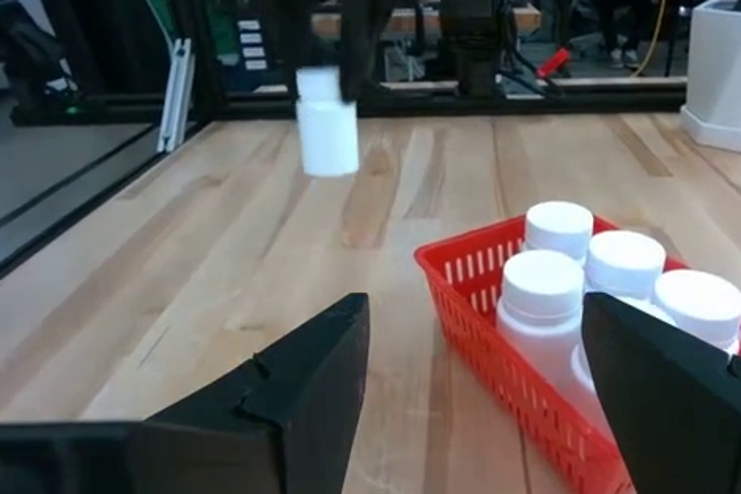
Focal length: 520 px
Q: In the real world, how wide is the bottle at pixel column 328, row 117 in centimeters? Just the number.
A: 3.9
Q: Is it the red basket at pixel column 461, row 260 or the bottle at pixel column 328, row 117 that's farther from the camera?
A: bottle
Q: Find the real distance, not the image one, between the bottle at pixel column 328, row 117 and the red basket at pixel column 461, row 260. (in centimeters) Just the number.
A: 13.9
